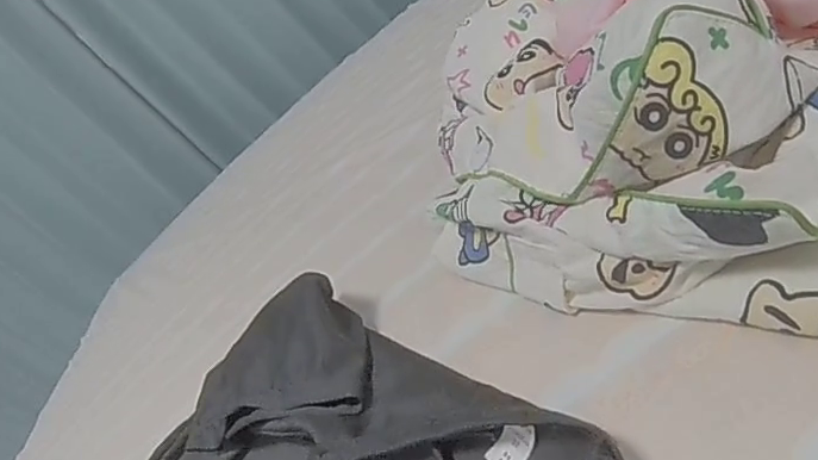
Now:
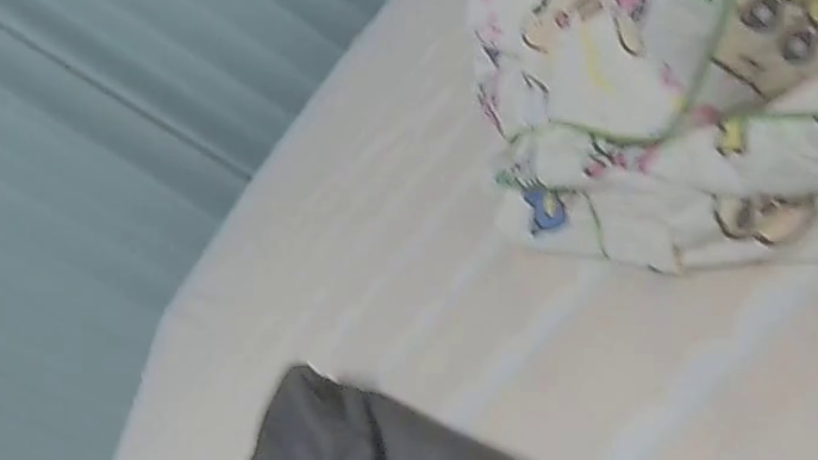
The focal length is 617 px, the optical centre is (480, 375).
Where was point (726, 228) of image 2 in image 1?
[606, 280]
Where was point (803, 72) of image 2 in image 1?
[681, 165]
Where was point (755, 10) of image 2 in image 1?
[648, 113]
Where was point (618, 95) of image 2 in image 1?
[546, 160]
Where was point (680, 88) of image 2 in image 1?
[589, 163]
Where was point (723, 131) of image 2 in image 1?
[614, 203]
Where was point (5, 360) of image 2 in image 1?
out of view
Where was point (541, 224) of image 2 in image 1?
[467, 255]
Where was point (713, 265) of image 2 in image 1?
[594, 308]
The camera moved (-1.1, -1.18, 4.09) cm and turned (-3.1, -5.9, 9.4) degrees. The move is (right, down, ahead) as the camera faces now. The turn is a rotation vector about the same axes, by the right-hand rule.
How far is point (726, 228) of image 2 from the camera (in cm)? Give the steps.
Same point in image 1: (606, 280)
Lens distortion: too large to triangulate
Estimated depth ≈ 17.0 cm
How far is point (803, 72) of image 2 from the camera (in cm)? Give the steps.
Same point in image 1: (681, 165)
Lens distortion: too large to triangulate
Estimated depth ≈ 13.5 cm
